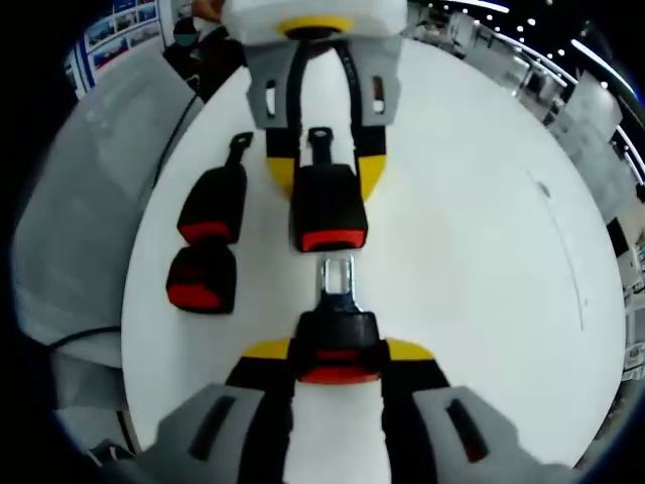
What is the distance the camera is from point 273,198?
186mm

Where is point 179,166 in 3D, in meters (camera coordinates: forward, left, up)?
(0.210, 0.191, 0.102)

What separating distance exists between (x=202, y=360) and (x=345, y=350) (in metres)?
0.110

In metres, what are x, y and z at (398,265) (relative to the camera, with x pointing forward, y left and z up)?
(0.161, -0.055, -0.015)

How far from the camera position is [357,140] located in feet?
0.429

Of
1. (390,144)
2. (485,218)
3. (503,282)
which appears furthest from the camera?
(390,144)

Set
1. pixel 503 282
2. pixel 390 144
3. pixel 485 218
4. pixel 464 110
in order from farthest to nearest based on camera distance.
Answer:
pixel 464 110 > pixel 390 144 > pixel 485 218 > pixel 503 282

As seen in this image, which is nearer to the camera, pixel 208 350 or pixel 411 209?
pixel 208 350

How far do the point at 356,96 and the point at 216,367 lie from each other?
0.695 feet

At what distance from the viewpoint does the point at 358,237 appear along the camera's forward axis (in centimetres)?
14.8

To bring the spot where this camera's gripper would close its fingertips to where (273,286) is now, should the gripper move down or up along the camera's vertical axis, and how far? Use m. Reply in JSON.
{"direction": "up", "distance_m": 0.032}

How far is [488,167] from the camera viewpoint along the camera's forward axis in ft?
0.737

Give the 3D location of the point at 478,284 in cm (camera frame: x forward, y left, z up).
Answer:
(15.3, -13.2, -3.4)

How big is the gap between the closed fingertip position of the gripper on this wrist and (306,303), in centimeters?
3.7

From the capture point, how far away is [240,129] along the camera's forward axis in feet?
0.783

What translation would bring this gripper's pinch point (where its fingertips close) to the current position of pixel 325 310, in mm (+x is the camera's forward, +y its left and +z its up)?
(10, 7, 20)

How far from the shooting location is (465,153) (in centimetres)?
23.2

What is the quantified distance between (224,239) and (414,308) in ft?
0.505

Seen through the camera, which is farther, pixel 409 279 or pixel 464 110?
pixel 464 110

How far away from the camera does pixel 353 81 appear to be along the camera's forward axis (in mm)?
105

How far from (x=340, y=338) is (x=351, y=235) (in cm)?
6.9

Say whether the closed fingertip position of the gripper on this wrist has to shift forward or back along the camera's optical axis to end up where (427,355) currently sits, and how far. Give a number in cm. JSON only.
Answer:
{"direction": "back", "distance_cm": 4.3}

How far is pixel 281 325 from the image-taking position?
14.0cm

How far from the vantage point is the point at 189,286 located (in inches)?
4.56

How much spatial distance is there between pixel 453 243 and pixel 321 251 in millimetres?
119

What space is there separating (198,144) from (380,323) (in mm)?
305

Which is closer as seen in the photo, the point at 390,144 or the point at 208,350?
the point at 208,350
